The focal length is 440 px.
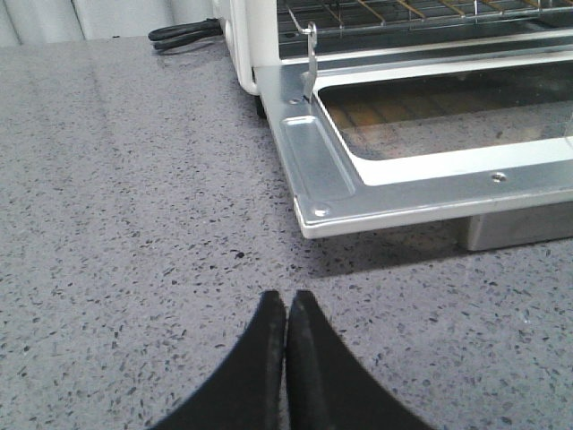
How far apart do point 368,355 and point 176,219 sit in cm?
12.1

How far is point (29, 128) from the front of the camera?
344 mm

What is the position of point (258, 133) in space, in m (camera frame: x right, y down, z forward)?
(-0.020, -0.044, 0.303)

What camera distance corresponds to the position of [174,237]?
217 millimetres

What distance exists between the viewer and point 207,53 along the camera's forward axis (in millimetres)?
467

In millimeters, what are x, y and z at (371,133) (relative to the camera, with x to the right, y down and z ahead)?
(54, -41, 281)

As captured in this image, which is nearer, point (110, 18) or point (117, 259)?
point (117, 259)

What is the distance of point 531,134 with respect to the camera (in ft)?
0.852

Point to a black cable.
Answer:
(183,34)

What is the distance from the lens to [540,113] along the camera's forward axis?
0.280 metres

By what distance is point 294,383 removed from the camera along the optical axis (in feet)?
0.283

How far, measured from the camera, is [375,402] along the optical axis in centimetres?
6.7

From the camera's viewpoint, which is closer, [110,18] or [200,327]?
[200,327]

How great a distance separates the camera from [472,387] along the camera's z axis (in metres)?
0.141

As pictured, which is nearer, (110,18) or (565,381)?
(565,381)

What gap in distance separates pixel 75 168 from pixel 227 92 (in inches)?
5.51

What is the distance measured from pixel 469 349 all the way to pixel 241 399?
11.2 cm

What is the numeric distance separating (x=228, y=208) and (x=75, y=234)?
78mm
